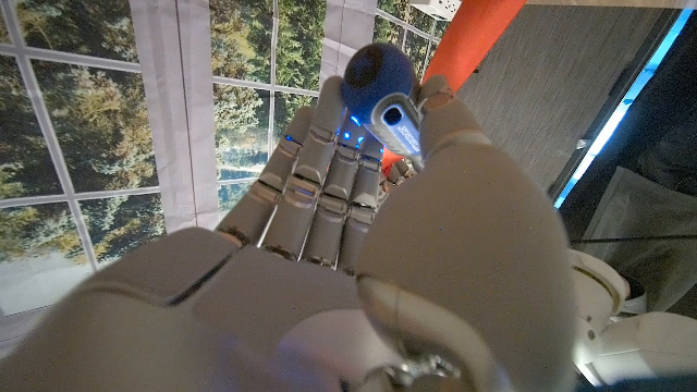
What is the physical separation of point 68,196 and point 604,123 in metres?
2.156

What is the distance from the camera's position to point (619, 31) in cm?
127.0

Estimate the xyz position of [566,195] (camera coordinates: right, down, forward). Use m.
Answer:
(1.358, -0.052, 1.535)

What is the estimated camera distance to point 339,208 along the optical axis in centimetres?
11.9

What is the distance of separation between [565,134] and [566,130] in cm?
2.4

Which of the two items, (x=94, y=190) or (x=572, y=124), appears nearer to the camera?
(x=94, y=190)

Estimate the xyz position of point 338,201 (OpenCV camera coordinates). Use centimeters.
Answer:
(-0.7, -0.1, 12.0)

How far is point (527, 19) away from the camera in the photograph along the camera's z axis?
152.8cm

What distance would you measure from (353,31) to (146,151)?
507 mm

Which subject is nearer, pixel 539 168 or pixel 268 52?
pixel 268 52

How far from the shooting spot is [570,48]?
1.411 meters

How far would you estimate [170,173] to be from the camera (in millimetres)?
474

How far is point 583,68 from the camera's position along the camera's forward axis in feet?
4.555

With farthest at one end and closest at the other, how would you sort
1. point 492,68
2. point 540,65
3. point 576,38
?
point 492,68
point 540,65
point 576,38

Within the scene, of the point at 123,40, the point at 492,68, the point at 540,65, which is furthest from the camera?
the point at 492,68

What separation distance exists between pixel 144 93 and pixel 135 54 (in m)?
0.051

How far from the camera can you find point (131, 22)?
1.165 ft

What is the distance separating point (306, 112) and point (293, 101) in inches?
19.00

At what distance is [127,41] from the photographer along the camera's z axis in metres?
0.362

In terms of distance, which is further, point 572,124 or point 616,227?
point 572,124

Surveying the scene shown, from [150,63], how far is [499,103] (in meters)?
1.964

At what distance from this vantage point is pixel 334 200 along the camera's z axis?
11.9cm

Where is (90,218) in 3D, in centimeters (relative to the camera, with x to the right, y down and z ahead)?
(-46.5, 2.3, 42.9)
